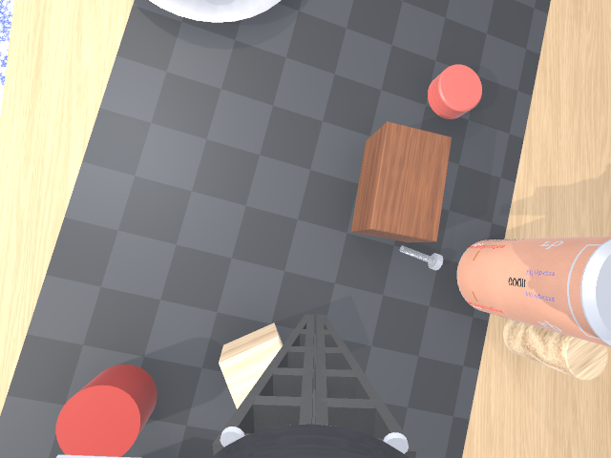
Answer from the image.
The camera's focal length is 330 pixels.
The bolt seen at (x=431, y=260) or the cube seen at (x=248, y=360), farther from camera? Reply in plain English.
Checking the bolt seen at (x=431, y=260) against the cube seen at (x=248, y=360), the farther from the camera turns out to be the bolt.
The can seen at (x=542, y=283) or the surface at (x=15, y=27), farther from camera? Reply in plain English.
Checking the can seen at (x=542, y=283) against the surface at (x=15, y=27), the farther from the camera turns out to be the surface at (x=15, y=27).
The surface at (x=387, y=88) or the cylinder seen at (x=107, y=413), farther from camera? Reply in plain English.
Checking the surface at (x=387, y=88) against the cylinder seen at (x=107, y=413), the farther from the camera turns out to be the surface at (x=387, y=88).
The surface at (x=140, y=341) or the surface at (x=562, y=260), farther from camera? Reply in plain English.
Checking the surface at (x=140, y=341) against the surface at (x=562, y=260), the farther from the camera turns out to be the surface at (x=140, y=341).
